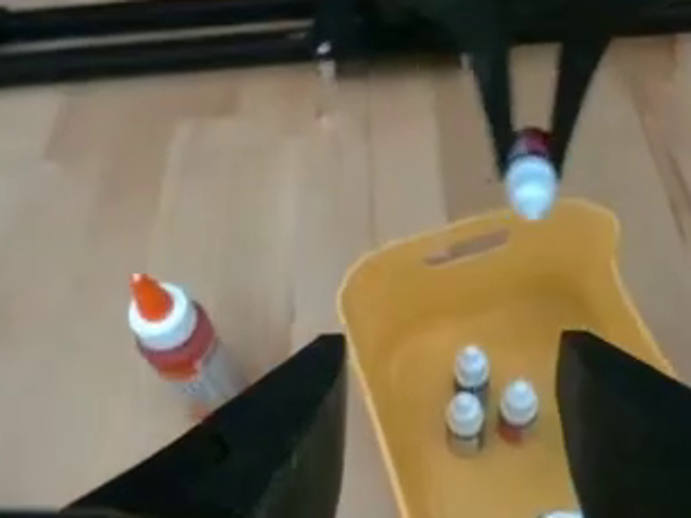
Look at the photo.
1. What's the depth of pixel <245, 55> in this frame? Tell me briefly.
Depth: 567 mm.
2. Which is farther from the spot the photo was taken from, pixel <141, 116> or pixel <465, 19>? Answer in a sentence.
I think pixel <141, 116>.
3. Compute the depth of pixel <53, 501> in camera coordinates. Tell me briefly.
Depth: 390 mm.
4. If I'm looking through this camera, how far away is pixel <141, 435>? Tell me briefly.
Somewhere near 405 mm.
